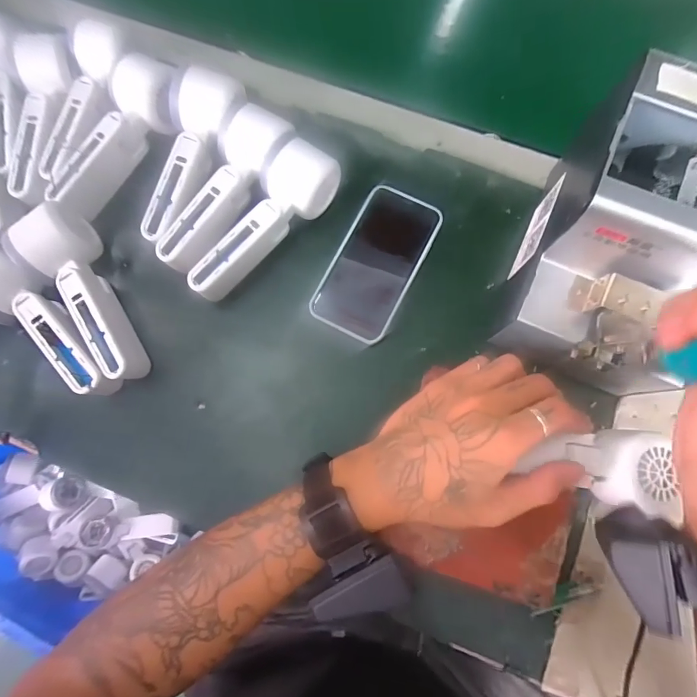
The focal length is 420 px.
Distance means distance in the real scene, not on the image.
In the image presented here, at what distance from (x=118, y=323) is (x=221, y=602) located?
230mm

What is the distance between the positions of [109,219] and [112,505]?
59.3 cm

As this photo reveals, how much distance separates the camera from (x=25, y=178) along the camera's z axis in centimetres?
37.2

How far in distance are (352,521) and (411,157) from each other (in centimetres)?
32.8

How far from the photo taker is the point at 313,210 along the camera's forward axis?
380 millimetres

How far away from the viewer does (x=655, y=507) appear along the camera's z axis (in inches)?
11.02

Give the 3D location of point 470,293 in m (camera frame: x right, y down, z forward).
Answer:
(0.117, -0.053, 0.401)

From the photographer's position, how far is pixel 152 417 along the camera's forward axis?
392 mm

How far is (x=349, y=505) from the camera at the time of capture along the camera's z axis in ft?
0.898

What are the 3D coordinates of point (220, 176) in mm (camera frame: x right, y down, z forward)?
(-111, -150, 365)

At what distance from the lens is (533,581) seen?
300 mm

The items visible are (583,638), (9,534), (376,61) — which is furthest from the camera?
(376,61)

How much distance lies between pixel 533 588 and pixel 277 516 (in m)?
0.189

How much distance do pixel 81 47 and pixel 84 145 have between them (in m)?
0.097

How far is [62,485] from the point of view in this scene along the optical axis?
714 millimetres

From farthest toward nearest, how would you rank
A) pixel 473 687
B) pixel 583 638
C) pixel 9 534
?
pixel 9 534
pixel 473 687
pixel 583 638

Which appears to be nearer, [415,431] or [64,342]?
[415,431]

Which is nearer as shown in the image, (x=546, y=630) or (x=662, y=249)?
(x=662, y=249)

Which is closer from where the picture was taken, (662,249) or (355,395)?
(662,249)

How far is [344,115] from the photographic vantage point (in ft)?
1.387

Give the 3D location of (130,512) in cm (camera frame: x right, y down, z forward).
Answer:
(-39.3, 29.6, 75.5)

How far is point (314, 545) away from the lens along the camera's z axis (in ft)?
0.893

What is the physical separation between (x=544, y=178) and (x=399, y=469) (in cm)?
31.2
